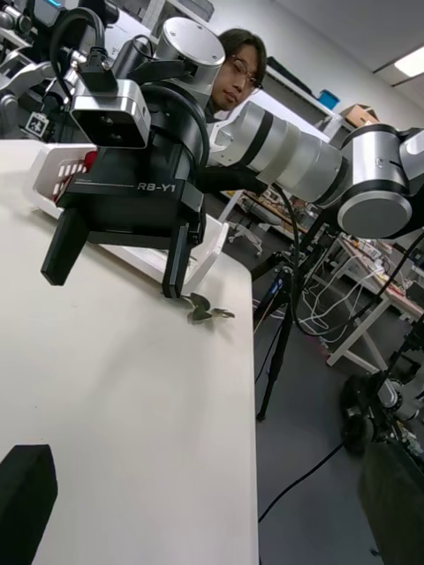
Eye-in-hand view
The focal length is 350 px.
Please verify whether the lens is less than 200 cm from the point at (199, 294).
yes
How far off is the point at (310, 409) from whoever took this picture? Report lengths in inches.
~83.2 in
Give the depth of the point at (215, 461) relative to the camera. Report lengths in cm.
~40.4 cm
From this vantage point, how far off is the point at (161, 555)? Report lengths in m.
~0.292 m
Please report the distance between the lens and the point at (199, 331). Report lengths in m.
~0.619 m
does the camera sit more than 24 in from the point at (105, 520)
no
